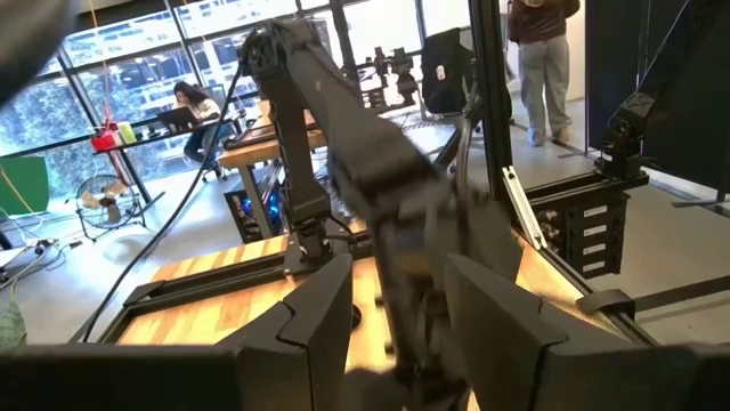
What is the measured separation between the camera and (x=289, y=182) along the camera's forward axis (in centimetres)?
58.5

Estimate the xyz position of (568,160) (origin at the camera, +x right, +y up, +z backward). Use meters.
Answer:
(1.605, 0.390, -2.932)

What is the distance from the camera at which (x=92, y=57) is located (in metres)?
4.02

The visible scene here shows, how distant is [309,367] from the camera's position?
0.06 m

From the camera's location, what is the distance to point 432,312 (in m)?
0.28

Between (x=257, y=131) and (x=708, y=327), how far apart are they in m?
2.25

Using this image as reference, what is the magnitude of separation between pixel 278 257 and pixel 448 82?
103.03 inches

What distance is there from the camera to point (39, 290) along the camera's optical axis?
295.6cm

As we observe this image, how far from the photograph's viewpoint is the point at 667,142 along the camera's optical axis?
7.159ft

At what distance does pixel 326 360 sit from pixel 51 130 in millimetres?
5464

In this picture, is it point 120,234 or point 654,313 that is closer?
point 654,313

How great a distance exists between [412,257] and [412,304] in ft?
0.20

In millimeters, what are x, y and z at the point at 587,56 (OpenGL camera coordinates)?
(1608, 1113, -2667)

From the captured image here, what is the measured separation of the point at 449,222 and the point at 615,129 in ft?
2.01

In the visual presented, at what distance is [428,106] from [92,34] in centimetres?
371.8

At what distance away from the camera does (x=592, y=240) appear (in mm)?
717

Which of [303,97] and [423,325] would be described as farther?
[303,97]

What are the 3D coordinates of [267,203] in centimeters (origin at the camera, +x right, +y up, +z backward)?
(-57.4, 3.2, -212.3)

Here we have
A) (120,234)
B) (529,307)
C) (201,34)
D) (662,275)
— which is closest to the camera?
(529,307)

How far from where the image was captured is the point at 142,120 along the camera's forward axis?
4.12 metres

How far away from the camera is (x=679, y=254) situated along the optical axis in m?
1.69

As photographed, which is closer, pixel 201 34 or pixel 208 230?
pixel 208 230

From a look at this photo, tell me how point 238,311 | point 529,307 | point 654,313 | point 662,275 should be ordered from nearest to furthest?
point 529,307 < point 238,311 < point 654,313 < point 662,275
